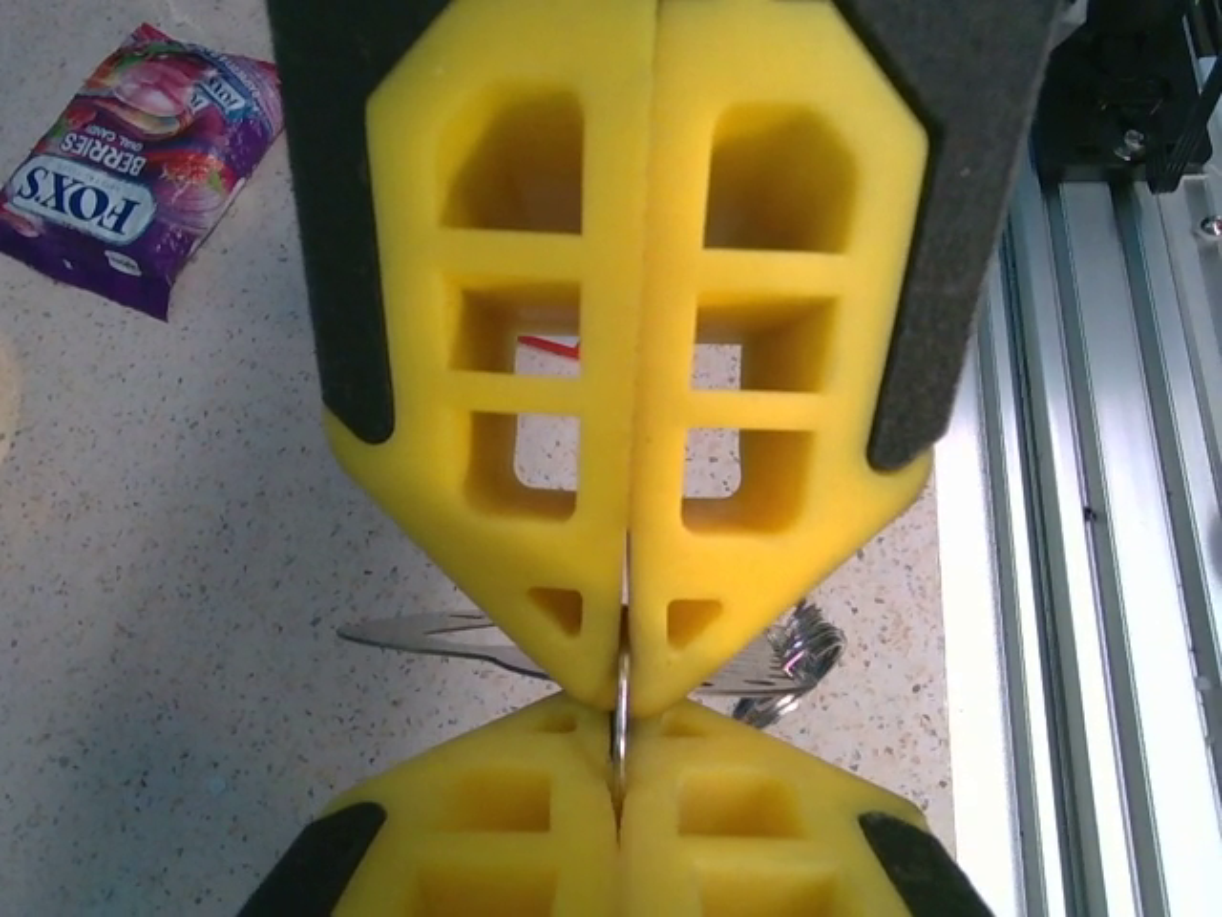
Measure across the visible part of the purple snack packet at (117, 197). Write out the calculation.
Physical size ≈ 15.0 cm
Endpoints: (65, 282), (207, 51)
Apparent size = √((207 − 65)² + (282 − 51)²) = 271 px
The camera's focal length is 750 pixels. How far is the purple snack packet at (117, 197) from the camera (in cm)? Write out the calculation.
Distance from the camera = focal length × physical size ÷ apparent size = 750 × 15.0 ÷ 271 = 41.5 cm
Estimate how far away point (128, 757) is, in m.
0.305
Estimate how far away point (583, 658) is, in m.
0.072
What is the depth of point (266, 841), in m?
0.286
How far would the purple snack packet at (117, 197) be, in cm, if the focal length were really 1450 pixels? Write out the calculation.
Distance from the camera = focal length × physical size ÷ apparent size = 1450 × 15.0 ÷ 271 = 80.3 cm
